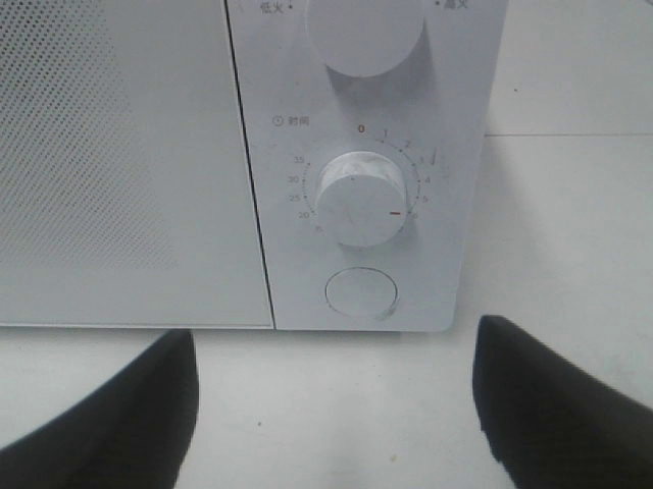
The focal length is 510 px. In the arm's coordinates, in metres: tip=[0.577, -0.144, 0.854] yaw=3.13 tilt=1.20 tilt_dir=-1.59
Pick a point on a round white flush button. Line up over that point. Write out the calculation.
Round white flush button: at (359, 291)
Where the gripper would land: below the picture
Offset right in the picture ≈ 0.022 m
Offset up in the picture ≈ 0.096 m
Picture right, in the arm's axes = (cos(yaw), sin(yaw)) = (cos(3.13), sin(3.13)) = (-1.000, 0.012)
Picture up, in the arm's axes = (-sin(yaw), cos(yaw)) = (-0.012, -1.000)
Move = offset right · picture right + offset up · picture up = 0.022 · (-1.000, 0.012) + 0.096 · (-0.012, -1.000) = (-0.023, -0.096) m
New position = tip + move = (0.577, -0.144) + (-0.023, -0.096) = (0.554, -0.240) m
Length of the move = √((-0.023)² + (-0.096)²) = 0.099 m
Already lined up (within 0.02 m)? 0.099 ≥ 0.02, so no
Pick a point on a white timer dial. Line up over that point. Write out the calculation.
White timer dial: at (357, 199)
Where the gripper would land: below the picture
Offset right in the picture ≈ 0.014 m
Offset up in the picture ≈ 0.085 m
Picture right, in the arm's axes = (cos(yaw), sin(yaw)) = (cos(3.13), sin(3.13)) = (-1.000, 0.012)
Picture up, in the arm's axes = (-sin(yaw), cos(yaw)) = (-0.012, -1.000)
Move = offset right · picture right + offset up · picture up = 0.014 · (-1.000, 0.012) + 0.085 · (-0.012, -1.000) = (-0.015, -0.085) m
New position = tip + move = (0.577, -0.144) + (-0.015, -0.085) = (0.562, -0.229) m
Length of the move = √((-0.015)² + (-0.085)²) = 0.086 m
Already lined up (within 0.02 m)? 0.086 ≥ 0.02, so no
